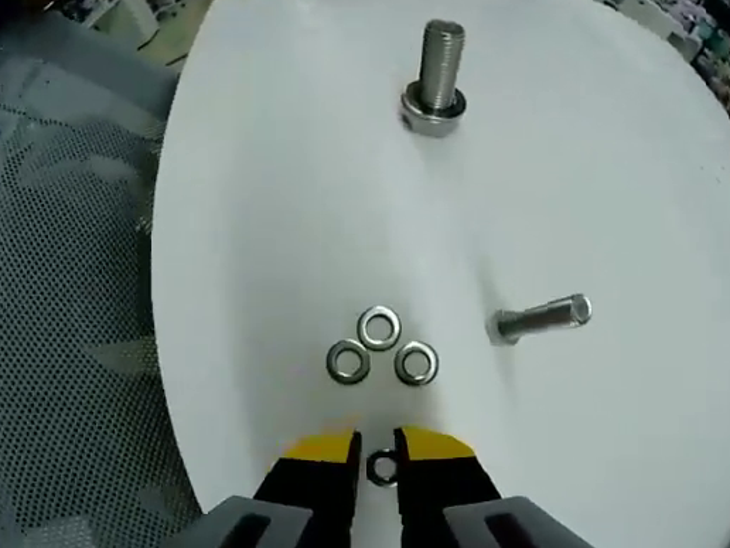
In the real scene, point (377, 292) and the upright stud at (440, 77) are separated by 0.113m, point to point.
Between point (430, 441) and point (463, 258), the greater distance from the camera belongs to point (463, 258).
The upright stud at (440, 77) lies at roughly 0.123m from the camera.
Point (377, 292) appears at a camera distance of 0.136m.
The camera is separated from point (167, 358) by 0.132m.
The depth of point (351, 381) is 0.125m.
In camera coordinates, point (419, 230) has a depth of 0.143m.
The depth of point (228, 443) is 0.119m.
